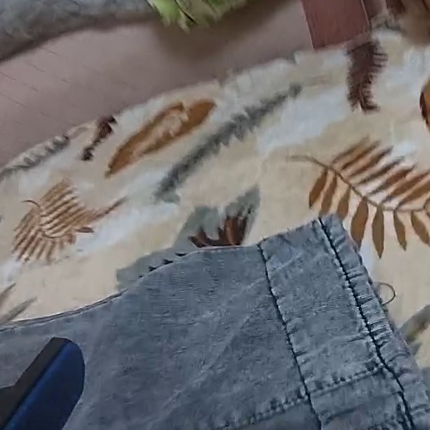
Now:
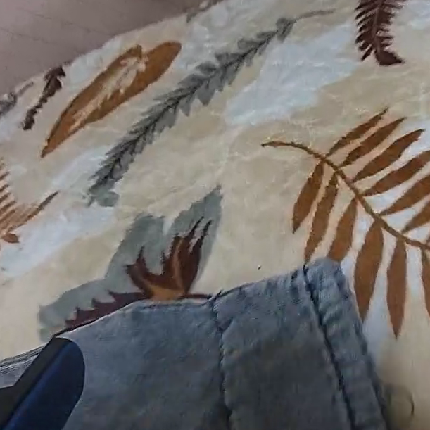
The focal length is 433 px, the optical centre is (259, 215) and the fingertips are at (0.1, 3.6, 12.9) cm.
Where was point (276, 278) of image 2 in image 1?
[301, 225]
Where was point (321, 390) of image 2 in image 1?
[334, 281]
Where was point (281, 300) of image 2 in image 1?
[305, 236]
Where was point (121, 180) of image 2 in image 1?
[180, 187]
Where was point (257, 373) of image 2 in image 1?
[292, 275]
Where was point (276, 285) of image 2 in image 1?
[302, 228]
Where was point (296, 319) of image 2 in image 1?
[316, 245]
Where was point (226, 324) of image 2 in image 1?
[269, 257]
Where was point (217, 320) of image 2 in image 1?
[262, 255]
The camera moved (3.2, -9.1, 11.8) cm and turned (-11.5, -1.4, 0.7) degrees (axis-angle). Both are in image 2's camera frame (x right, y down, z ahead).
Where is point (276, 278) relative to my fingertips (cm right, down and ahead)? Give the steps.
Match in image 1: (301, 225)
Lens distortion: small
Without the rotation = (301, 225) rotated by (11.5, 1.4, -0.7) degrees = (312, 137)
Disparity in y = 137 - 278 = -141 px
Pixels from centre = 137 - 215 = -78 px
Depth = (focal length × move down - pixels from centre × move ahead) / disparity = (433 × (-9.1) - (-78) × 11.8) / (-141) = (-3940.3 - (-920.4)) / (-141) = -3019.9 / (-141) = 21.4 cm
Right of the camera = (x - centre x) × depth / focal length = (276 - 259) × 21.4 / 433 = 0.8 cm
Down from the camera = (y - centre y) × depth / focal length = (278 - 215) × 21.4 / 433 = 3.1 cm
From the fingertips = (right, down, depth) - fingertips = (0.8, 3.1, 21.4) - (0.1, 3.6, 12.9) = (0.7, -0.5, 8.5) cm
Is that point where the fingertips would close? no
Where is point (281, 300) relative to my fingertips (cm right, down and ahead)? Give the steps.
Match in image 1: (305, 236)
Lens distortion: small
Without the rotation = (305, 236) rotated by (11.5, 1.4, -0.7) degrees = (316, 148)
Disparity in y = 148 - 300 = -152 px
Pixels from centre = 148 - 215 = -67 px
Depth = (focal length × move down - pixels from centre × move ahead) / disparity = (433 × (-9.1) - (-67) × 11.8) / (-152) = (-3940.3 - (-790.6)) / (-152) = -3149.7 / (-152) = 20.7 cm
Right of the camera = (x - centre x) × depth / focal length = (281 - 259) × 20.7 / 433 = 1.1 cm
Down from the camera = (y - centre y) × depth / focal length = (300 - 215) × 20.7 / 433 = 4.1 cm
From the fingertips = (right, down, depth) - fingertips = (1.1, 4.1, 20.7) - (0.1, 3.6, 12.9) = (1.0, 0.5, 7.8) cm
Is that point where the fingertips would close? no
